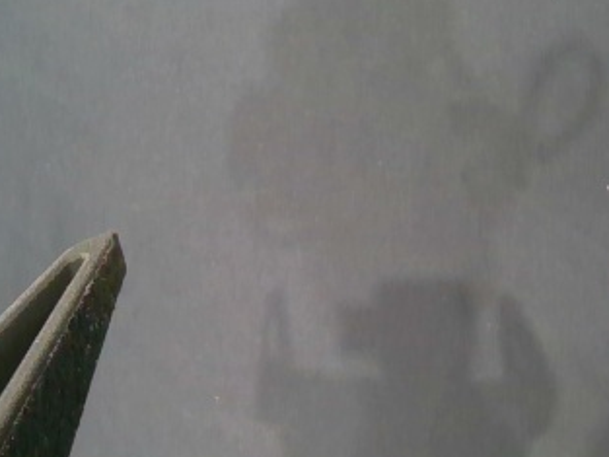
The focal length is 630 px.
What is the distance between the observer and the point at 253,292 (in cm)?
29.9

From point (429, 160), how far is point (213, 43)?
11.6 cm

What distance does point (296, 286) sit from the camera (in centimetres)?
29.6

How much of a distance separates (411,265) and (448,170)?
0.152 ft

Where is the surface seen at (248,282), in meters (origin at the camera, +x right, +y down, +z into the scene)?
(-0.026, 0.026, 0.299)

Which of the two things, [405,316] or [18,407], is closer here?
[18,407]

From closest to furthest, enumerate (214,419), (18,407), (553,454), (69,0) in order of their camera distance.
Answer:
(18,407) → (553,454) → (214,419) → (69,0)

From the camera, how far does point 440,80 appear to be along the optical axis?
0.953ft

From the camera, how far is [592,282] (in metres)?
0.28

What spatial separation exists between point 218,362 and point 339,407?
6.1cm

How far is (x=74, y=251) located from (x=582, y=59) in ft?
0.81

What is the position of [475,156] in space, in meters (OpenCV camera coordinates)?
(0.077, -0.032, 0.286)

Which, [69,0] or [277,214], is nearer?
[277,214]

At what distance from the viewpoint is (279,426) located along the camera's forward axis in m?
0.29

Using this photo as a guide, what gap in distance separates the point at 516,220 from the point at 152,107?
0.586ft

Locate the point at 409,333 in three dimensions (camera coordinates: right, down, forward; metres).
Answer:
(0.048, 0.048, 0.287)

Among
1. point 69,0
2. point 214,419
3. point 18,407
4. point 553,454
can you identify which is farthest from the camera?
point 69,0

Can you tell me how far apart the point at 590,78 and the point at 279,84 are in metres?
0.14

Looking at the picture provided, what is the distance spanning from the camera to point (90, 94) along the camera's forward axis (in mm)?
315

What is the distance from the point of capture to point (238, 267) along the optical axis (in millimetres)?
300

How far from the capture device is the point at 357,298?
0.29 m

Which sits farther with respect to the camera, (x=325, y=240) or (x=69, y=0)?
(x=69, y=0)

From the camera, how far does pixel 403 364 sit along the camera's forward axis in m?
0.29
